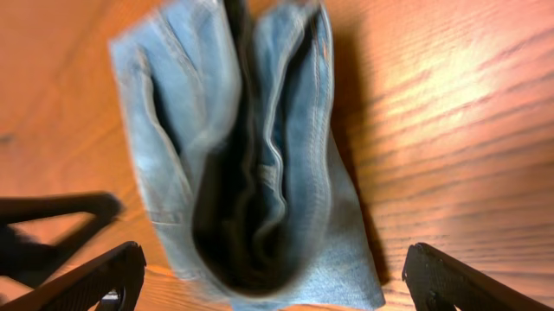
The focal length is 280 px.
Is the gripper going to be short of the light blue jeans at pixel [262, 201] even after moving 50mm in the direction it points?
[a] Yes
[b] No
[a] Yes
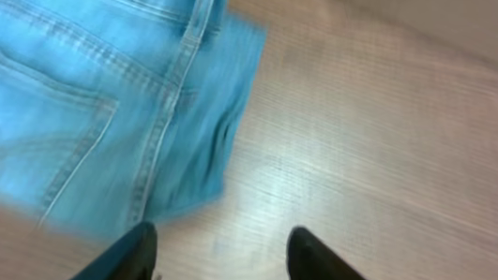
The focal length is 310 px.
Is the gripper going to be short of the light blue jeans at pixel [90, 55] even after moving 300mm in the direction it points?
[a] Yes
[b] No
[b] No
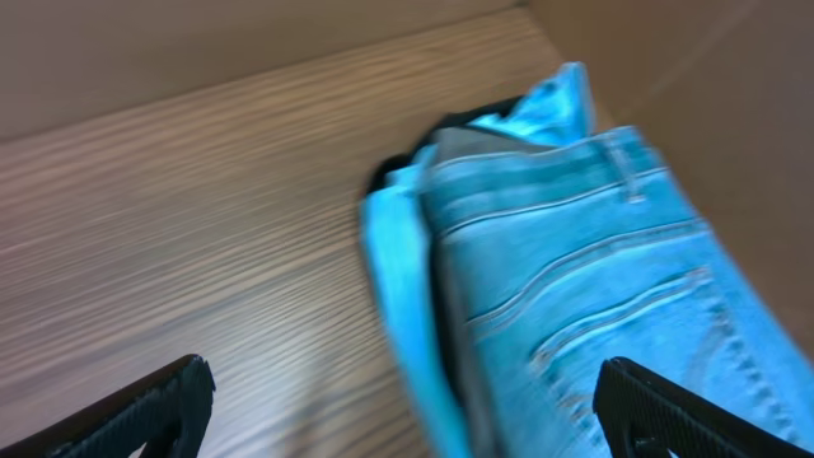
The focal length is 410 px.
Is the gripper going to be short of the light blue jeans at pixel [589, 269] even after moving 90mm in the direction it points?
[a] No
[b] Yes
[b] Yes
